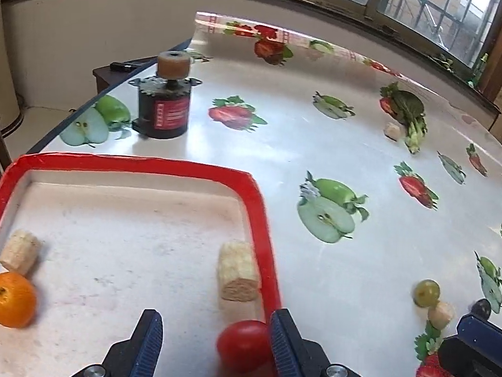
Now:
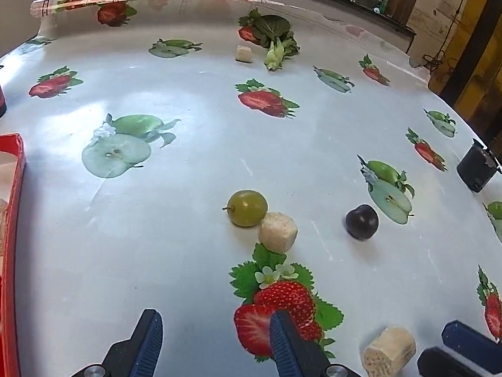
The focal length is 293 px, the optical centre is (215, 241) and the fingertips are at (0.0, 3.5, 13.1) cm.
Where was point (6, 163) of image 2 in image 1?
[225, 196]
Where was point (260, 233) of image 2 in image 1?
[430, 313]
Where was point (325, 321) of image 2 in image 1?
out of view
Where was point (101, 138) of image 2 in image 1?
[309, 197]
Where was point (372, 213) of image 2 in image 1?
[488, 306]
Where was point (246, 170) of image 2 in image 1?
[418, 258]
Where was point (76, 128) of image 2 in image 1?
[279, 177]
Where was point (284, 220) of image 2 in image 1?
[448, 307]
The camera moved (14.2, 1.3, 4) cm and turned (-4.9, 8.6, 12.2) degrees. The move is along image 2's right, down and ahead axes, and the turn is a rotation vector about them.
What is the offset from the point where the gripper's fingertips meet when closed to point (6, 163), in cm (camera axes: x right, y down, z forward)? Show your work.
Same point in image 1: (225, 196)
Lens distortion: too large to triangulate
Estimated depth ≈ 20.3 cm
Right of the camera ≈ -18.3 cm
Down from the camera ≈ -6.9 cm
Offset = (right, down, depth) − fingertips = (-18.3, -6.9, 20.3) − (0.0, 3.5, 13.1) = (-18.3, -10.4, 7.2) cm
Is that point where the fingertips would close? no
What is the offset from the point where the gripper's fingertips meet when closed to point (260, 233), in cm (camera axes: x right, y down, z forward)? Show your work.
Same point in image 1: (430, 313)
Lens distortion: too large to triangulate
Estimated depth ≈ 19.8 cm
Right of the camera = (x − centre x) × depth / focal length = (260 − 215) × 19.8 / 293 = 3.0 cm
Down from the camera = (y − centre y) × depth / focal length = (233 − 241) × 19.8 / 293 = -0.5 cm
Offset = (right, down, depth) − fingertips = (3.0, -0.5, 19.8) − (0.0, 3.5, 13.1) = (3.0, -4.0, 6.7) cm
Is that point where the fingertips would close? no
